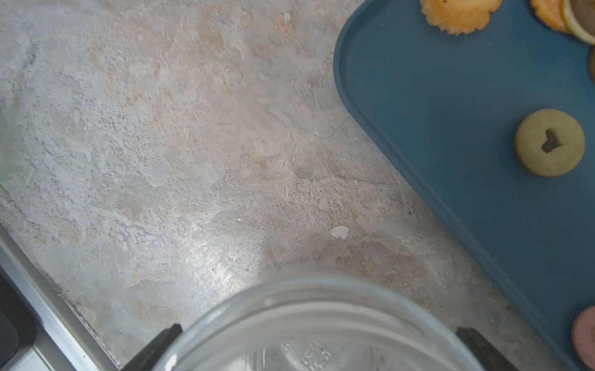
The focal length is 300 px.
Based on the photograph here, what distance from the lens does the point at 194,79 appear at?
169mm

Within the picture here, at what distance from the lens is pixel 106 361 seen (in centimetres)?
16.7

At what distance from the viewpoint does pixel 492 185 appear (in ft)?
0.487

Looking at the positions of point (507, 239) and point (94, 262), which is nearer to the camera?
point (507, 239)

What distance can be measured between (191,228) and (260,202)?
0.039m

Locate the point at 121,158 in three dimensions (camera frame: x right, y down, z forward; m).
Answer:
(-0.096, -0.014, 0.171)

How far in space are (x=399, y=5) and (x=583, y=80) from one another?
104 mm

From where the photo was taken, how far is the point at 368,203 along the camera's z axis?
0.158m

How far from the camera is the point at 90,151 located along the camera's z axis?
6.81 inches

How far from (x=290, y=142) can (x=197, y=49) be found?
0.238 feet

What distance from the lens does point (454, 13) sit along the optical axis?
5.73 inches

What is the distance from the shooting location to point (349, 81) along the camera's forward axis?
157mm

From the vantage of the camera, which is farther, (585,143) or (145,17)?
(145,17)

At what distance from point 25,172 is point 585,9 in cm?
29.7

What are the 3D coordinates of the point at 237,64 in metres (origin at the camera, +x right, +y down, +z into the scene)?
(-0.033, -0.063, 0.167)

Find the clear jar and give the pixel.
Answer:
[309,319]

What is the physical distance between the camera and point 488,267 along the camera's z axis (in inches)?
5.57
